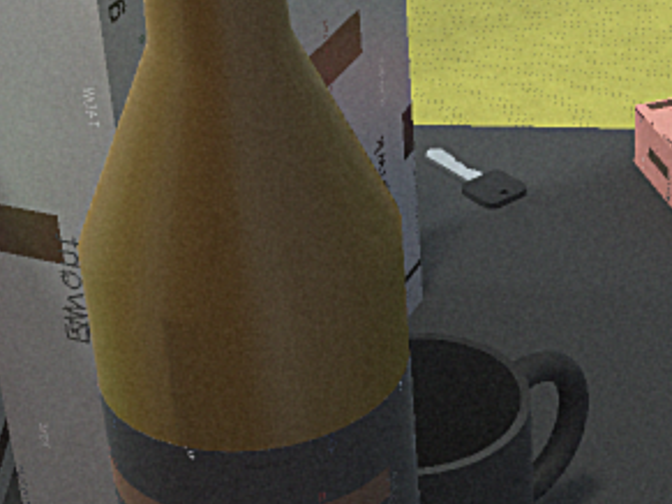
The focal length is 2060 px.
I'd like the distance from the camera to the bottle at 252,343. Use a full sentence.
Relative to the camera, the bottle at 252,343 sits at a depth of 0.464 m.
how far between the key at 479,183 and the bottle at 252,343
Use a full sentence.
The key at 479,183 and the bottle at 252,343 are 0.411 m apart.
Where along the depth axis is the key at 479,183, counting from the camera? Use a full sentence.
The z-distance from the camera to the key at 479,183 is 0.865 m.
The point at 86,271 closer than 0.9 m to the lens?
yes
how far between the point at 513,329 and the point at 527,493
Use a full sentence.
The point at 513,329 and the point at 527,493 sit about 0.169 m from each other.
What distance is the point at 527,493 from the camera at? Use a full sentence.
The camera depth at the point at 527,493 is 0.615 m.
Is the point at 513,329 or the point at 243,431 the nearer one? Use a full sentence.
Of the point at 513,329 and the point at 243,431, nearest the camera position is the point at 243,431.
